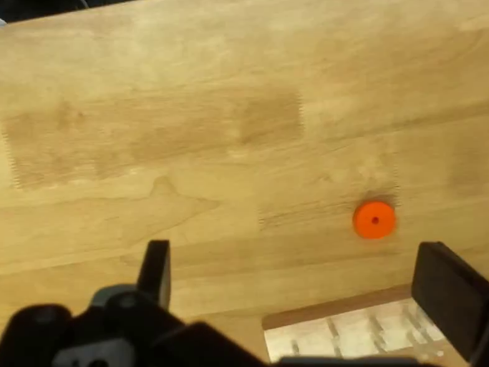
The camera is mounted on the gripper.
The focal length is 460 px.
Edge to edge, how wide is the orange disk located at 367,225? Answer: 4.1 cm
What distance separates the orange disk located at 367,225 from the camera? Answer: 43.4 cm
